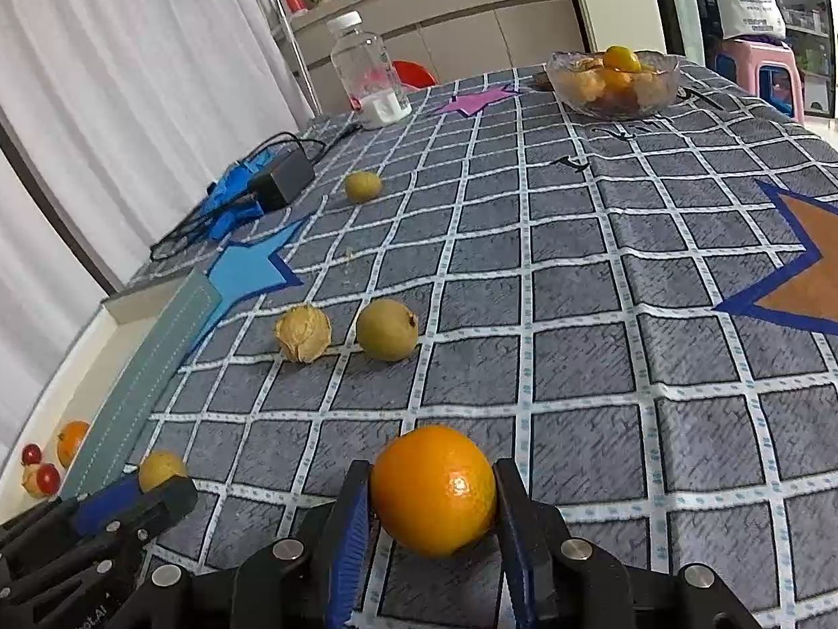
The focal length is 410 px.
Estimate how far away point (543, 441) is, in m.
0.132
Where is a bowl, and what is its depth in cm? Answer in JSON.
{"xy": [602, 92], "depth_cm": 26.8}
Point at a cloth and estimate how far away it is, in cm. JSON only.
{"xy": [683, 425], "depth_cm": 11.6}
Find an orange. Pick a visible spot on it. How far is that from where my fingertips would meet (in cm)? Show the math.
Where the fingertips would meet: at (436, 478), depth ~ 12.9 cm
Orange: at (430, 479), depth ~ 10.1 cm
Ahead = object depth - fingertip depth = 10.1 - 12.9 = -2.8 cm
Right of the fingertips ~ -0.2 cm
Down from the fingertips ~ -0.8 cm
Straight-line distance = sqrt(ahead**2 + right**2 + down**2) = sqrt((-2.8)**2 + (-0.2)**2 + (-0.8)**2) = 2.9 cm
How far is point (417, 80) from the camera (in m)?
1.135
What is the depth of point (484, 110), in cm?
38.4
